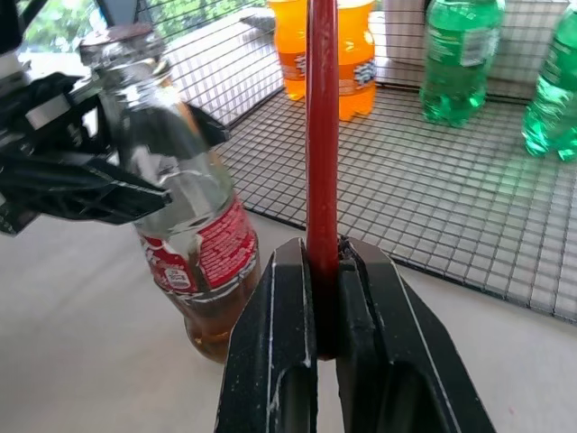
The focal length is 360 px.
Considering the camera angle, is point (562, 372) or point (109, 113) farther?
point (562, 372)

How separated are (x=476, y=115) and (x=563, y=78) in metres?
0.111

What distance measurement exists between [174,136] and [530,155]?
31.5 cm

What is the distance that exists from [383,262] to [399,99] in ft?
1.255

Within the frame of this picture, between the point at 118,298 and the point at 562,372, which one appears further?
the point at 118,298

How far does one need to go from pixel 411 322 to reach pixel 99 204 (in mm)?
121

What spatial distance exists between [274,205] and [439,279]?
5.67 inches

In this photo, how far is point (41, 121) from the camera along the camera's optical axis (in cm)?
15.8

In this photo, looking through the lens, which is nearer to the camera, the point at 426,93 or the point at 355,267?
the point at 355,267

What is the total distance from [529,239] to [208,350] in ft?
0.757

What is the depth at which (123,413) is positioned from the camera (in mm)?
203

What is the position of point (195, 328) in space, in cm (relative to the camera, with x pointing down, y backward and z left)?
(6.3, -19.9, 5.0)

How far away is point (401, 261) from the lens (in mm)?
253

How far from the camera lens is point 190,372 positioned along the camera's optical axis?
0.708ft

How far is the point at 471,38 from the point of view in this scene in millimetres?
289

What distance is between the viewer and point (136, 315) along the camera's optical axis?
25.1cm

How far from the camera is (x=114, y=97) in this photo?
134 millimetres

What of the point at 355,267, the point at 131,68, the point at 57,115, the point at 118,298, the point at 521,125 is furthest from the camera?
the point at 521,125

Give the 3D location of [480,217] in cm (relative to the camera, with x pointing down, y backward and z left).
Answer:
(0.1, -27.3, -15.0)

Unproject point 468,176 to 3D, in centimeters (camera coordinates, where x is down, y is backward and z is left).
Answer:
(-3.5, -30.9, -15.9)

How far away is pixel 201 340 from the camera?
201mm

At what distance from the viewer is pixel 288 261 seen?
0.080 m

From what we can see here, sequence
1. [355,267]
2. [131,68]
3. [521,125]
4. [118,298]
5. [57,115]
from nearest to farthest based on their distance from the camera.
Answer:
[355,267]
[131,68]
[57,115]
[118,298]
[521,125]
